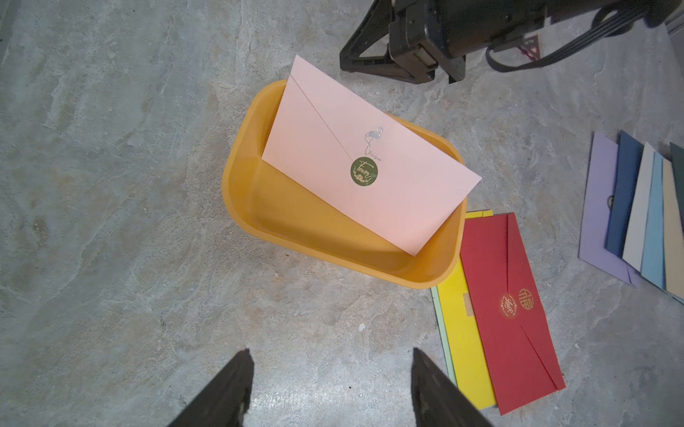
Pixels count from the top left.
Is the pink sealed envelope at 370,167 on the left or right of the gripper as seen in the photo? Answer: Right.
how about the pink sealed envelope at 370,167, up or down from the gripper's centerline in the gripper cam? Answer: Up.
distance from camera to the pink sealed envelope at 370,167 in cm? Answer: 26.0 cm.
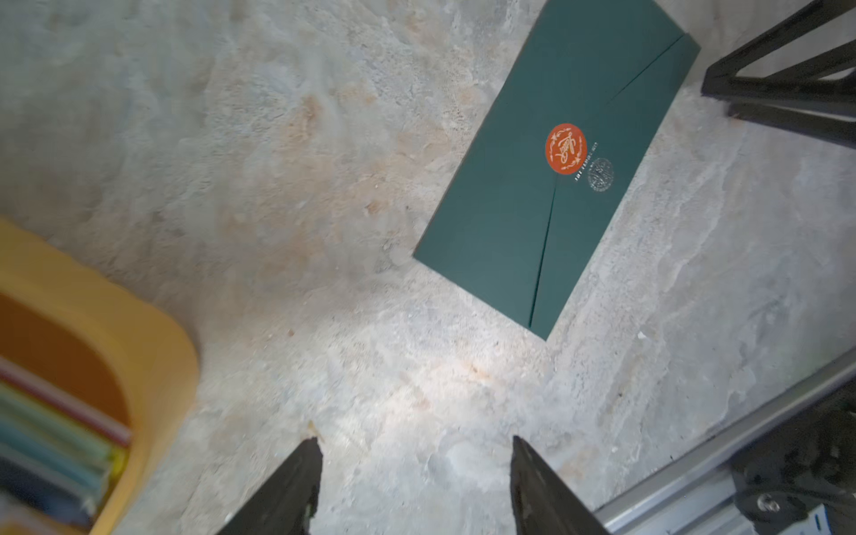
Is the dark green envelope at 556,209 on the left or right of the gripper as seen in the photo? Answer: Right.
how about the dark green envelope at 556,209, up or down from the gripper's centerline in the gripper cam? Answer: Up.
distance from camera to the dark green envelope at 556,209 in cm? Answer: 20.2 cm.
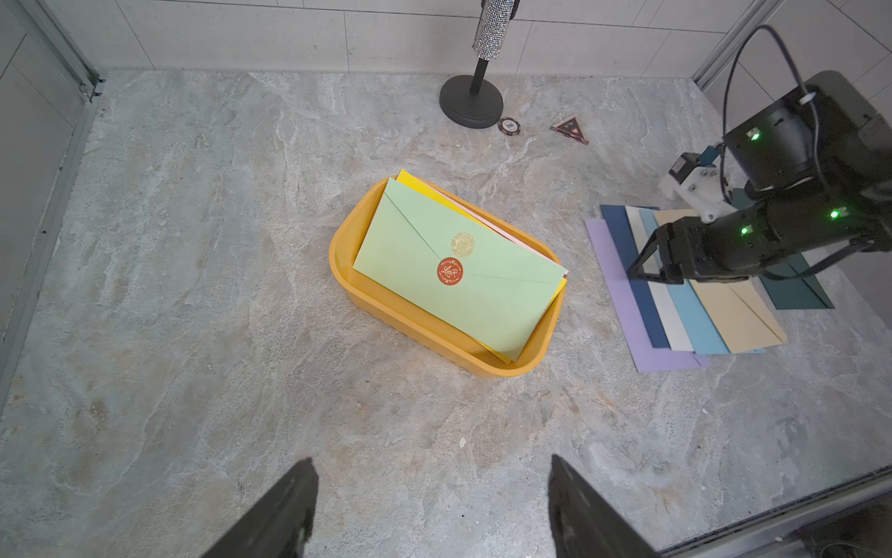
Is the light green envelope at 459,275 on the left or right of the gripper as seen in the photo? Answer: Right.
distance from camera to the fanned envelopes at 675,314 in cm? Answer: 41.2 cm.
